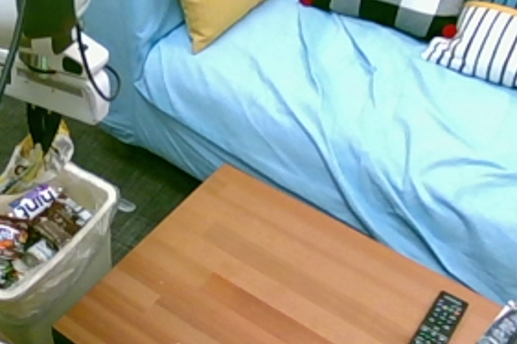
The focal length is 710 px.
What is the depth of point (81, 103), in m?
1.05
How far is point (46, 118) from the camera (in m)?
1.10
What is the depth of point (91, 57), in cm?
102.0
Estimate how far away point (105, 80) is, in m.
1.05
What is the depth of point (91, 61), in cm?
101.4
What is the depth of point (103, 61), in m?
1.03
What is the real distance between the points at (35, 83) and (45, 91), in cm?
1.8
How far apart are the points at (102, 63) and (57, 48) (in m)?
0.14
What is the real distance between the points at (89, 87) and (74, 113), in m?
0.06
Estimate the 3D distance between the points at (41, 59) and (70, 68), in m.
0.04
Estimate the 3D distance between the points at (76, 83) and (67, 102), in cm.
4.5
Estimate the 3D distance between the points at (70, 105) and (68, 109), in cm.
0.8
